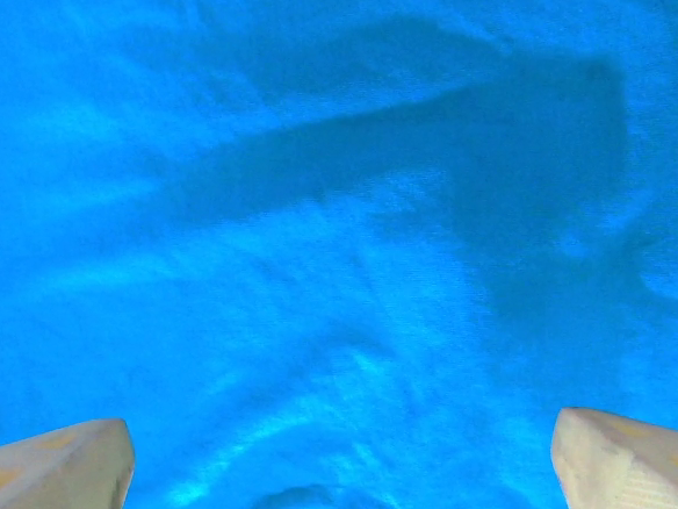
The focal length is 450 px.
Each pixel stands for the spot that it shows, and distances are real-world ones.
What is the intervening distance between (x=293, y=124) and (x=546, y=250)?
0.282 ft

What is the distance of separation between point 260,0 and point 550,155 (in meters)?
0.100

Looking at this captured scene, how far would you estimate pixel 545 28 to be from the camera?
126 millimetres

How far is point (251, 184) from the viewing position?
0.485 feet

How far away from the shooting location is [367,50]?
0.135 m

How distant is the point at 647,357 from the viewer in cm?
13.3

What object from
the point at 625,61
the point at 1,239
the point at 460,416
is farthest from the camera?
the point at 1,239

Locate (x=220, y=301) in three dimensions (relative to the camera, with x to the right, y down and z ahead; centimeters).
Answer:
(-4.2, 1.7, 15.9)

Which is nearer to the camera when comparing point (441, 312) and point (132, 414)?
point (441, 312)

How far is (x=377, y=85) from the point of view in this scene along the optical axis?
0.135m

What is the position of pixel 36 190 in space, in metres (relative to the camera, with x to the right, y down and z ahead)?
(-0.110, -0.023, 0.162)

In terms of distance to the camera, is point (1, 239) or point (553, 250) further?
point (1, 239)

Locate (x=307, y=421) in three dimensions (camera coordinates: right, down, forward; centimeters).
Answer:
(-1.1, 5.8, 15.6)

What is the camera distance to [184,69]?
0.487 ft

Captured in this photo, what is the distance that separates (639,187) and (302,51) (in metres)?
0.106

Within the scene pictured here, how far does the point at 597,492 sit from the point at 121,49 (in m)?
0.181

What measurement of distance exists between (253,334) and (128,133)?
82 mm

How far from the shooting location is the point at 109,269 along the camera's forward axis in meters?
0.166

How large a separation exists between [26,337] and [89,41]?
0.116m

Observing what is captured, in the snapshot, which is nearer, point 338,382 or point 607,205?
point 607,205

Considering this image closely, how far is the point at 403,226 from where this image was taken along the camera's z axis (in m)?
0.143

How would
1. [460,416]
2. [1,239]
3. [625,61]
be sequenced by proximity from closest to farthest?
[625,61] → [460,416] → [1,239]

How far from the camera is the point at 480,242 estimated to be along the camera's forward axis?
13.9 cm
